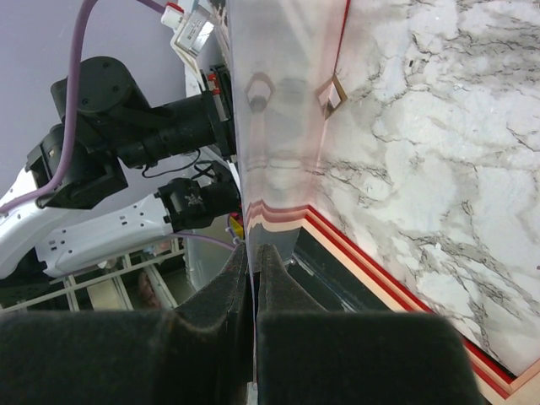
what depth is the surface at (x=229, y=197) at 24.3 in
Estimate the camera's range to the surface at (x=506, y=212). 10.3 in
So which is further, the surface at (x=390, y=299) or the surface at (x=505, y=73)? the surface at (x=390, y=299)
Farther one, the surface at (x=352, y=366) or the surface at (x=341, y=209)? the surface at (x=341, y=209)
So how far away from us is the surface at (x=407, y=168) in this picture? 12.8 in
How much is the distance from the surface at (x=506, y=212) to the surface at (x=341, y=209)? 7.4 in
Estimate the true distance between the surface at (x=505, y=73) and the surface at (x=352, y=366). 11.3 in
